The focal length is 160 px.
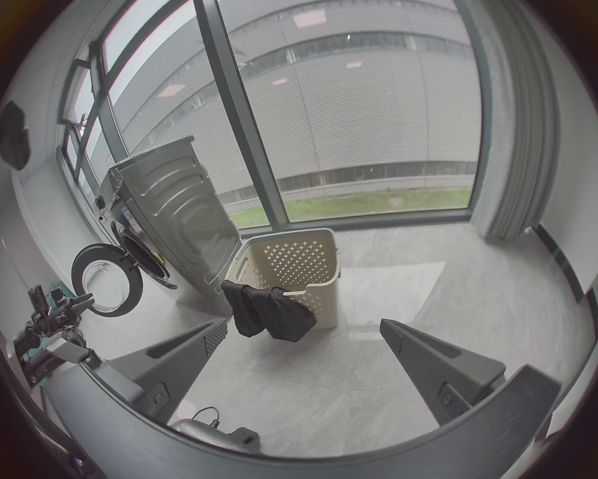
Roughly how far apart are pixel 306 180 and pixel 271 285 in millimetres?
690

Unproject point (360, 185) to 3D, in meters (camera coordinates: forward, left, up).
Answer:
(0.985, -0.398, 0.350)

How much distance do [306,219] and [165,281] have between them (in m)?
1.010

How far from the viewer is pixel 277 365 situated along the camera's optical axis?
556 millimetres

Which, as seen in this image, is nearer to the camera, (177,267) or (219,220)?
(177,267)

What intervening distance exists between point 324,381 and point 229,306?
569 mm

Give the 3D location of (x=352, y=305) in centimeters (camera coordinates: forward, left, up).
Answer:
(69.2, -24.1, -30.3)

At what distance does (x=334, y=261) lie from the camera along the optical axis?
0.665 m

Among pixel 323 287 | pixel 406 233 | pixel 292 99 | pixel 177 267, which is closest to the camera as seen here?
pixel 323 287

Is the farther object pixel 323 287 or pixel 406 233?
pixel 406 233

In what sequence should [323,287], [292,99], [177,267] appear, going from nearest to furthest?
[323,287] → [177,267] → [292,99]

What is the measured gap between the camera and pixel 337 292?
1.534 feet

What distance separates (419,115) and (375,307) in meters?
1.041

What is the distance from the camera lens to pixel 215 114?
785mm

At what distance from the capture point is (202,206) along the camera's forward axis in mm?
650

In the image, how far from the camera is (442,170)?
78.1 centimetres

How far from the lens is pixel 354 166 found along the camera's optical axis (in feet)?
3.009

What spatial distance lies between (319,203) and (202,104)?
3.416ft

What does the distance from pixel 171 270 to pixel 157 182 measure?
0.341 meters

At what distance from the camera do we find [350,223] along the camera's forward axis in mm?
1104

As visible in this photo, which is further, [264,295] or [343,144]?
[343,144]

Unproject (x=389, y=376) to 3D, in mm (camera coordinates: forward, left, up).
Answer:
(419, -319, -486)

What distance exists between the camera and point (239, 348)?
0.638 metres
